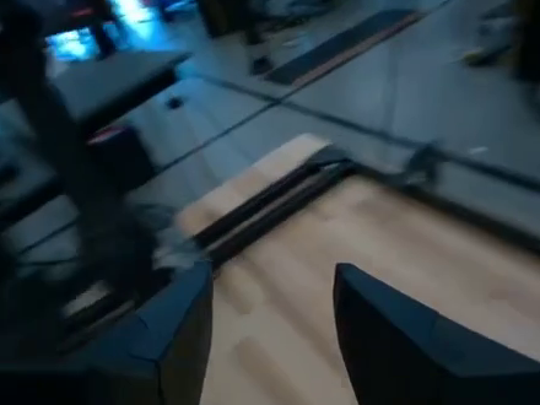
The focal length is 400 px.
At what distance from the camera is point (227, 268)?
57.6cm

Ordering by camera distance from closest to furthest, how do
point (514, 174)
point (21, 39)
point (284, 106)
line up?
point (21, 39) → point (514, 174) → point (284, 106)

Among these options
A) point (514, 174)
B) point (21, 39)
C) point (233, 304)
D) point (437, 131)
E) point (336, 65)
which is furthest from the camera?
point (336, 65)

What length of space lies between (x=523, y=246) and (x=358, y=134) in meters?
1.991

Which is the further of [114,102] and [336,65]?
[336,65]

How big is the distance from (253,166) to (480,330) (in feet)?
1.546

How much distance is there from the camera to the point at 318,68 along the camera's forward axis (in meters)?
3.263

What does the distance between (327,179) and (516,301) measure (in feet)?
1.024

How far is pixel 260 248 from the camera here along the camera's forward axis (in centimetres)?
59.0

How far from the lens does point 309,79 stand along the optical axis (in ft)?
10.473

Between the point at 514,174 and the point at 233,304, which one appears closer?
the point at 233,304

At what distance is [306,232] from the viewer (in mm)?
589

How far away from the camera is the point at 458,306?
0.436 metres

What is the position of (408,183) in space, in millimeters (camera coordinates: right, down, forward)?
(194, -27, 584)

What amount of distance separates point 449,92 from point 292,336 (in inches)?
95.81

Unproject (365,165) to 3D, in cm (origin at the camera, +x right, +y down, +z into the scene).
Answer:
(14.9, -5.9, 65.1)

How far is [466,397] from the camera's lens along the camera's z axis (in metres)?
0.057

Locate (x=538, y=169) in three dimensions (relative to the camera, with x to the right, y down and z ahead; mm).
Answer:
(1143, -139, 1807)

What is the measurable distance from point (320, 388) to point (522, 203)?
5.298 ft

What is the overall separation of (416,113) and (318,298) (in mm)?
2182

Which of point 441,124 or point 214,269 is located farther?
point 441,124

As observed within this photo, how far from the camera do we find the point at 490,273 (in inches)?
17.98

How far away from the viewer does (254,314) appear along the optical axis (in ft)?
1.638
